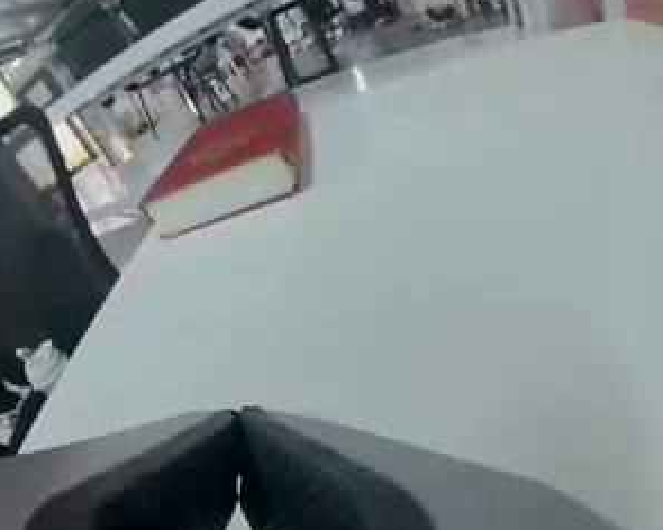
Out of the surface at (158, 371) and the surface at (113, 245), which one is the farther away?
the surface at (113, 245)
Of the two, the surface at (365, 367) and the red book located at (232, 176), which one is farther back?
the red book located at (232, 176)
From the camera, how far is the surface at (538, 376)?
about 150 millimetres
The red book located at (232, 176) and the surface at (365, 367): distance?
about 226 millimetres
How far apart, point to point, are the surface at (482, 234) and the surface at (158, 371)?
about 236 millimetres
